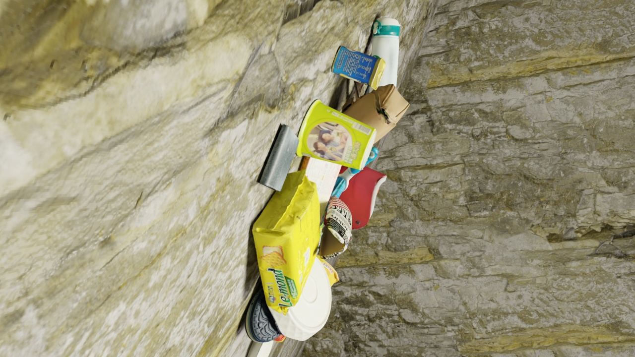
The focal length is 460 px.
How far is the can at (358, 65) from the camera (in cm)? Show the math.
Opposite edges: (334, 58), (382, 75)
Actual size ≈ 9.7 cm
Size in pixels = √((382 - 334)² + (75 - 58)²) = 51 px
Depth = focal length × actual size / size in pixels = 460 × 9.7 / 51 = 87.5 cm
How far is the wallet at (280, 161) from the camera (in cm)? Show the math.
Opposite edges: (290, 127), (266, 186)
Actual size ≈ 10.2 cm
Size in pixels = √((290 - 266)² + (186 - 127)²) = 64 px
Depth = focal length × actual size / size in pixels = 460 × 10.2 / 64 = 73.3 cm
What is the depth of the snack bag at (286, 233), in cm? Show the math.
Opposite edges: (288, 174), (287, 310)
Actual size ≈ 25.1 cm
Size in pixels = √((288 - 287)² + (310 - 174)²) = 136 px
Depth = focal length × actual size / size in pixels = 460 × 25.1 / 136 = 84.9 cm
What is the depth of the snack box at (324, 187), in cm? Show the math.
Opposite edges: (338, 164), (320, 221)
Actual size ≈ 12.2 cm
Size in pixels = √((338 - 320)² + (221 - 164)²) = 60 px
Depth = focal length × actual size / size in pixels = 460 × 12.2 / 60 = 93.5 cm
